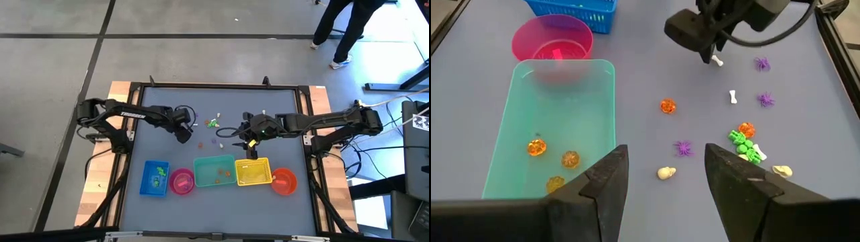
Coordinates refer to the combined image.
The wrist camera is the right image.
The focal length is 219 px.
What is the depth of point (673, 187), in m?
0.29
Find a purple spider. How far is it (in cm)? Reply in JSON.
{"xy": [683, 148], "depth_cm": 31.3}
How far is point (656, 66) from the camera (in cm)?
38.5
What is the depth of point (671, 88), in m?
0.36
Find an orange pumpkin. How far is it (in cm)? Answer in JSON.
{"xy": [667, 106], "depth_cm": 34.0}
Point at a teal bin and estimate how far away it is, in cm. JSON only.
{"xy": [512, 168], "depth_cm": 25.5}
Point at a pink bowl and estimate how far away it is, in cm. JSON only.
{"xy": [552, 39], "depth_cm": 38.1}
